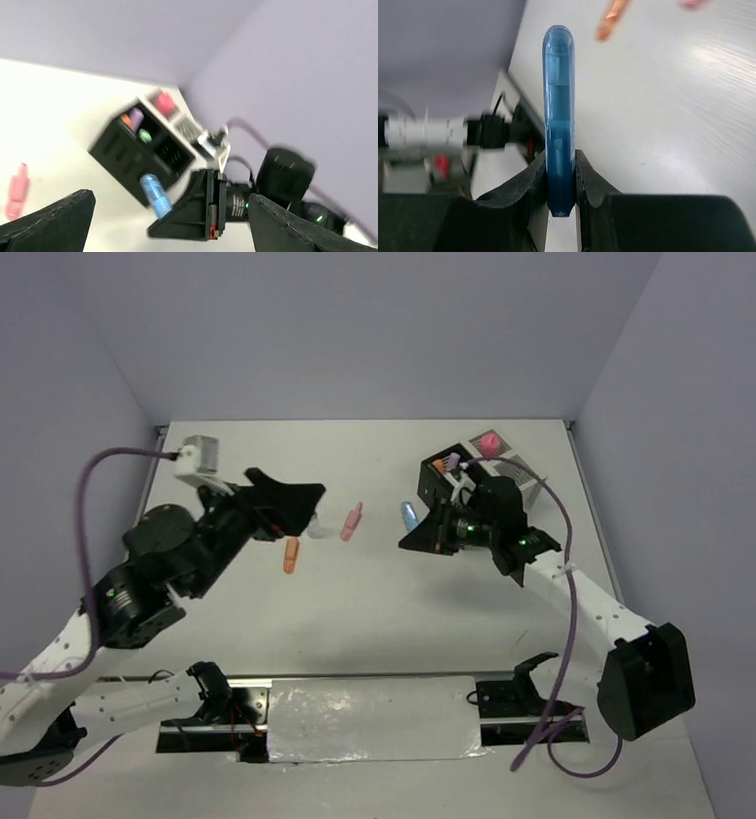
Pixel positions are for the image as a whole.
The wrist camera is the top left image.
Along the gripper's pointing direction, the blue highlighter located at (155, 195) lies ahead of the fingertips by 14.3 cm.
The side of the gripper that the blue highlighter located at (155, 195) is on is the left.
